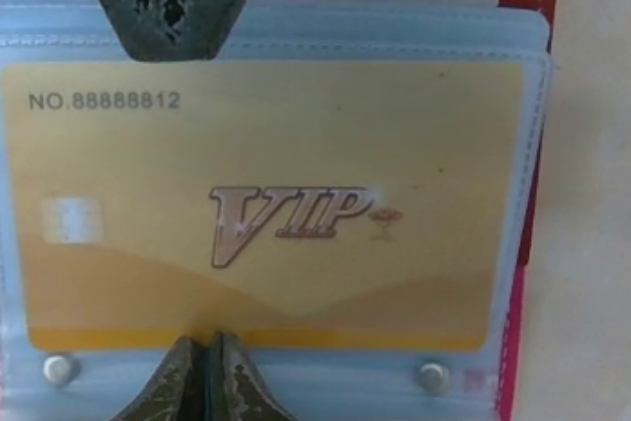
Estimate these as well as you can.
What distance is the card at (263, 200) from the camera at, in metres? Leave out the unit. 0.14
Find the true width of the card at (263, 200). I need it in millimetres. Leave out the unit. 50
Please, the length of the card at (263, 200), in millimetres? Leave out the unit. 85
